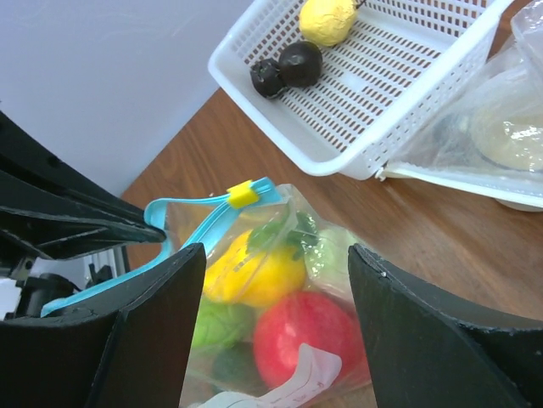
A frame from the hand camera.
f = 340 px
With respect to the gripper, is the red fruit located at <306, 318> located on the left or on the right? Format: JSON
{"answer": "right"}

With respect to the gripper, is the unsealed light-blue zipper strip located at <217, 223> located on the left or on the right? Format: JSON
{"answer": "left"}

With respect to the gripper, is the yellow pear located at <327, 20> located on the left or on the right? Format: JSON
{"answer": "right"}

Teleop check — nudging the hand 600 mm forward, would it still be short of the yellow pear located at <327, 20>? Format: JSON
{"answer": false}

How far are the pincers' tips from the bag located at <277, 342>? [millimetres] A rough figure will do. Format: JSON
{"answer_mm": 115}

